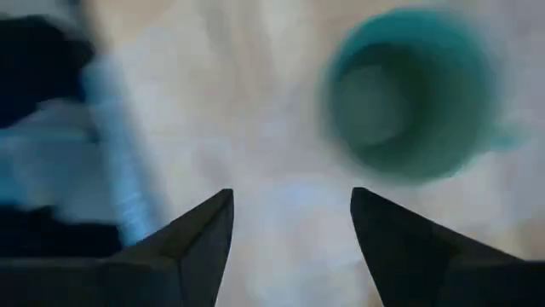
**Do you know how far the fingertips are from the green mug? Measure in cm. Round it. Answer in a sentence.**
The green mug sits 16 centimetres from the gripper's fingertips.

